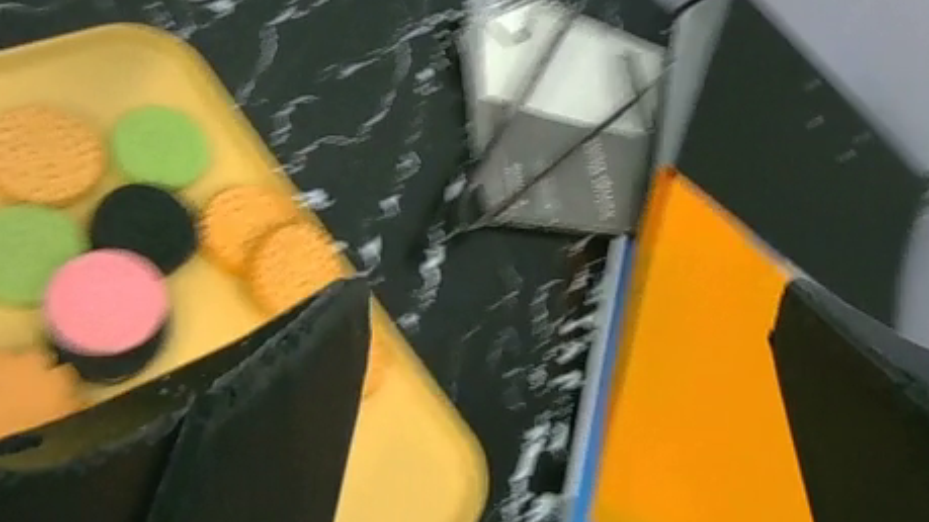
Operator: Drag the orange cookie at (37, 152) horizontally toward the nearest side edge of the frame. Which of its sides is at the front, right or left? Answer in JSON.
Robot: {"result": "left"}
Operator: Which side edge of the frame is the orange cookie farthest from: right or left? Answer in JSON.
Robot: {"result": "right"}
